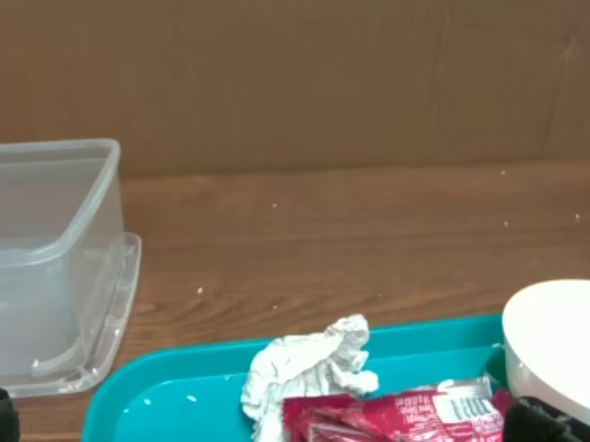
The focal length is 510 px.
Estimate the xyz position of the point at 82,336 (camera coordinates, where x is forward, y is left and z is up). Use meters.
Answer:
(0.316, 0.137, -0.074)

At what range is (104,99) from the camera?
566mm

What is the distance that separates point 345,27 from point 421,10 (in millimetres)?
80

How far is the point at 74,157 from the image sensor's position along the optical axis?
403 millimetres

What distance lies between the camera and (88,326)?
328mm

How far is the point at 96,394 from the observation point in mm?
290

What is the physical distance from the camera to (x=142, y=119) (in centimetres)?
58.1

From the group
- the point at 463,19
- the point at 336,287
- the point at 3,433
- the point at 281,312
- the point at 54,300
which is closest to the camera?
the point at 3,433

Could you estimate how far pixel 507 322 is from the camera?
0.295 meters

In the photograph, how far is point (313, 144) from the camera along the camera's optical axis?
0.611 m

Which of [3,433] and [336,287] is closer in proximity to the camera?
[3,433]

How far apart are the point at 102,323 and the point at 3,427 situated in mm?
287

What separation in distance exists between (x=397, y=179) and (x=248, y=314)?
28.7 cm

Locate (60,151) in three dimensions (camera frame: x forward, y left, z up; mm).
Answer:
(398, 188, 56)

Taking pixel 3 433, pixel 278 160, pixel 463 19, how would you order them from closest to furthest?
pixel 3 433 → pixel 463 19 → pixel 278 160

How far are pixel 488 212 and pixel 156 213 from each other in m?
0.340

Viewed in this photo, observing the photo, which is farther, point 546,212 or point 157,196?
point 157,196

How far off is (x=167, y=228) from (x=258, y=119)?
0.175 m

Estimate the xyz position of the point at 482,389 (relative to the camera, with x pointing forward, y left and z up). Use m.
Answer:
(0.295, -0.107, -0.097)

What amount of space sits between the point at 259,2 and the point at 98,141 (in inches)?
9.43

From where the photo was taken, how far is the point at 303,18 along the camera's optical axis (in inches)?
21.38

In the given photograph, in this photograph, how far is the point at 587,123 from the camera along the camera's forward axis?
624 mm

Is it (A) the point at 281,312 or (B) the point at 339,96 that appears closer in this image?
(A) the point at 281,312
